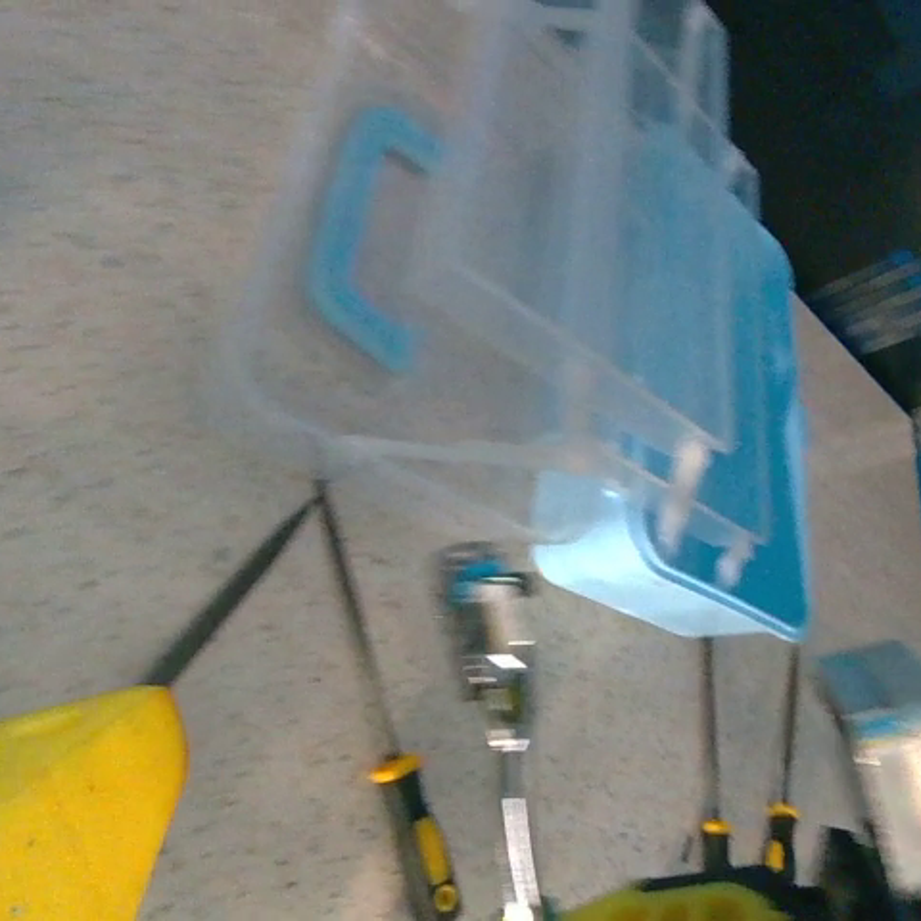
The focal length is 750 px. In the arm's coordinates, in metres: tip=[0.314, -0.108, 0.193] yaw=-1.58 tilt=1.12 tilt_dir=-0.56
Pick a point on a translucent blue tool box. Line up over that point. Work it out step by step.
Translucent blue tool box: at (684, 392)
Where the gripper would land: (78, 751)
Error right in the picture ≈ 0.117 m
Error up in the picture ≈ 0.112 m
Picture right, in the arm's axes = (cos(yaw), sin(yaw)) = (cos(-1.58), sin(-1.58)) = (-0.009, -1.000)
Picture up, in the arm's axes = (-sin(yaw), cos(yaw)) = (1.000, -0.009)
Move = error right × picture right + error up × picture up = 0.117 × (-0.009, -1.000) + 0.112 × (1.000, -0.009) = (0.111, -0.118) m
Target = tip + move = (0.314, -0.108) + (0.111, -0.118) = (0.425, -0.226) m
Distance to move = √(0.111² + (-0.118)²) = 0.162 m
Lined up before moving (within 0.02 m)? 0.162 ≥ 0.02, so no
